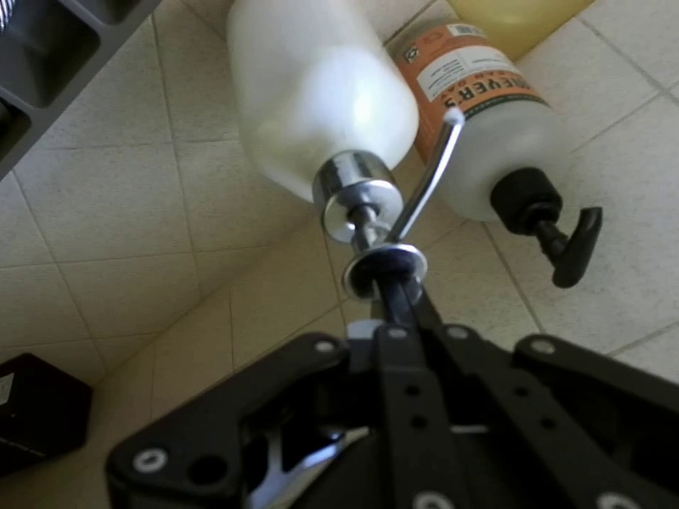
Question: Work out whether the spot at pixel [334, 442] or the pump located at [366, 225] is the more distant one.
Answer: the pump located at [366, 225]

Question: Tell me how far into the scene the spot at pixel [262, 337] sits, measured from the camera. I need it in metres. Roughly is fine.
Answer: 0.39 m

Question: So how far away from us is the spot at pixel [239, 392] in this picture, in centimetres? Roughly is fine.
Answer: 10 cm

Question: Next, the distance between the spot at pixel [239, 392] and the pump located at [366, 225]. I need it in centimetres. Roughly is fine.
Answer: 9 cm

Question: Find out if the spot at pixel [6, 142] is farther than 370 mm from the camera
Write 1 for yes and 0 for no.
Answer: 0

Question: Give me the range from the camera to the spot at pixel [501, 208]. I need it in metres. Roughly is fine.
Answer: 0.25 m

